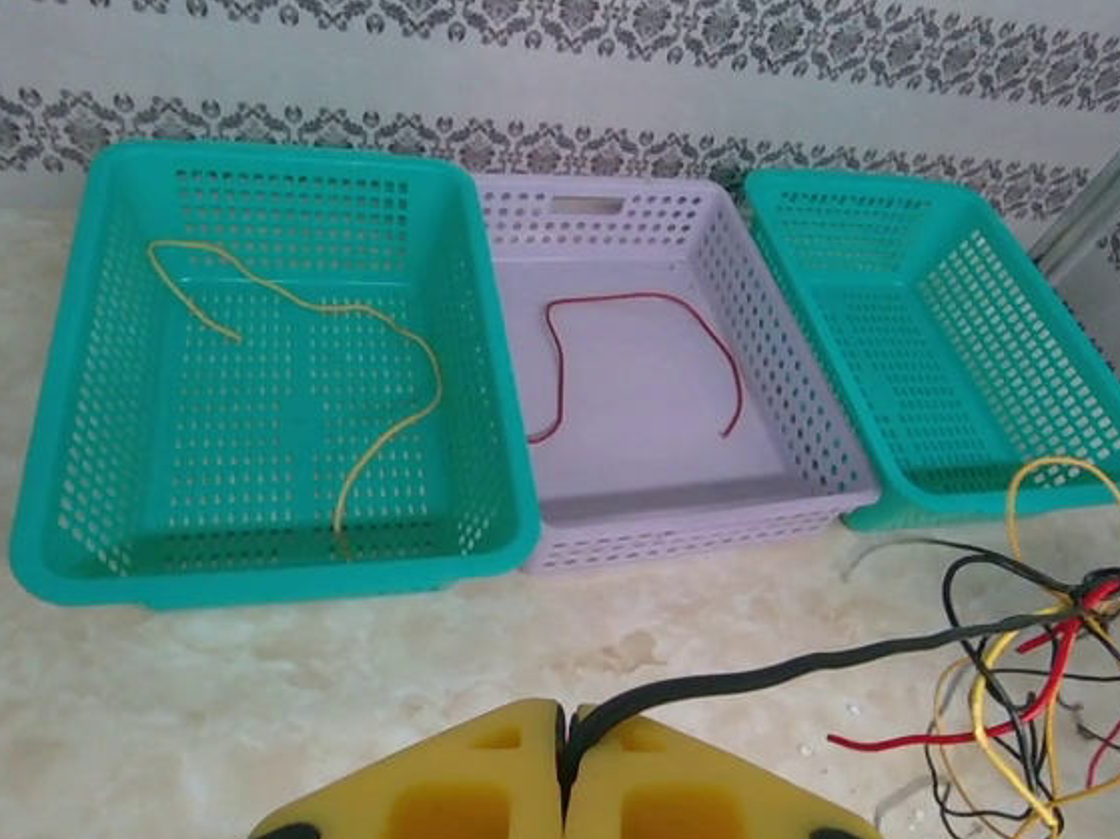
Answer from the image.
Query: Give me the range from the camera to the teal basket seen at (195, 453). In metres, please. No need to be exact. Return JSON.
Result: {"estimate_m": 0.53}
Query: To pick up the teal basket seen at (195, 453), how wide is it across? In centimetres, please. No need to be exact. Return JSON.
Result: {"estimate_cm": 26}
